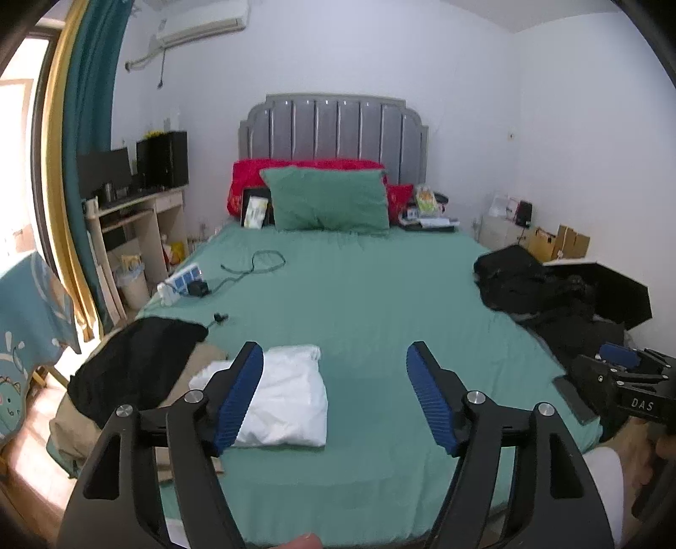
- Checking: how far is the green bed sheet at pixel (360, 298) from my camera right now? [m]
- 0.762 metres
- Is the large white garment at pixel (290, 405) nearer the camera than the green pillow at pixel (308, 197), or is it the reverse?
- the large white garment
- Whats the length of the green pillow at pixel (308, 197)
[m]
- 0.607 metres
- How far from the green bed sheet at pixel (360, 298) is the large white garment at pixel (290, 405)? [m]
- 0.441 metres
